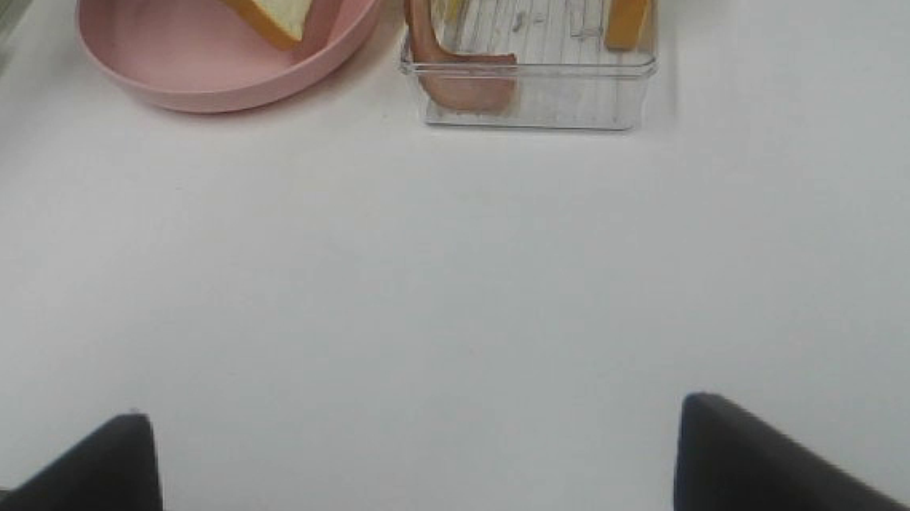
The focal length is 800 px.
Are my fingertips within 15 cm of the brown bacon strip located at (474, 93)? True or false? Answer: false
